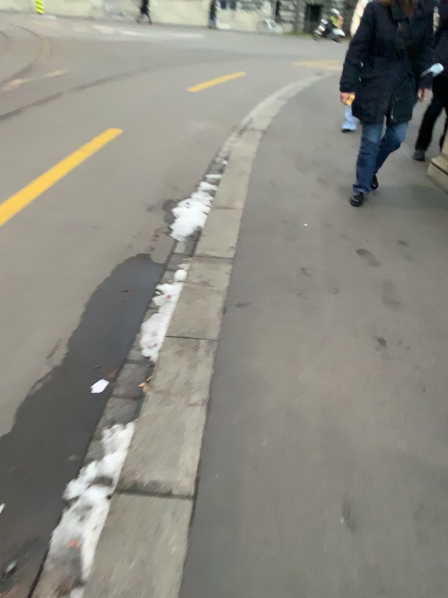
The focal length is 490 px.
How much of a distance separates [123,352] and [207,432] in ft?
2.23

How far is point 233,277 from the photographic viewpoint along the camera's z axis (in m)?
2.65

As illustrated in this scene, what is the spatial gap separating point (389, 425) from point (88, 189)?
3.06m

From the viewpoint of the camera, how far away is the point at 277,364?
204 centimetres

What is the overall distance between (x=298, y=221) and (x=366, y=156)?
785 millimetres

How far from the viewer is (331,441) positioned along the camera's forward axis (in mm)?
1691

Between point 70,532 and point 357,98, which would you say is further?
point 357,98

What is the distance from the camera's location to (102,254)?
3033 millimetres

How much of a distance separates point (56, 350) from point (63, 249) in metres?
1.02

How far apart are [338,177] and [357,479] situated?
312 centimetres

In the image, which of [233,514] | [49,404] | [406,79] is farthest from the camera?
[406,79]

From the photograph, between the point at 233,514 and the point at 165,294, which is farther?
the point at 165,294

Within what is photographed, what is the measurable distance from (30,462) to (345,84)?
118 inches

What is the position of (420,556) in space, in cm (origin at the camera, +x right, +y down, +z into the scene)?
(54, 72, 135)

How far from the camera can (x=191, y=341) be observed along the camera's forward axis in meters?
2.15

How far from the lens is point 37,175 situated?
4.20m

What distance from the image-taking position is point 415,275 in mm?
2740

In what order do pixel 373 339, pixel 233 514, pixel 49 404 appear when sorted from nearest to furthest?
pixel 233 514 < pixel 49 404 < pixel 373 339

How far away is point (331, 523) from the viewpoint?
4.67ft

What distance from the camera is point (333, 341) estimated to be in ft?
7.20

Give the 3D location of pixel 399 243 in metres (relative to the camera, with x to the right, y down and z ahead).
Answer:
(1.11, -0.31, 3.11)

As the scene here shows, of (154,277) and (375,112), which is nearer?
(154,277)

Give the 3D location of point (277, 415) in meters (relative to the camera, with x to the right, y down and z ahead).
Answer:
(0.20, 0.45, 1.78)
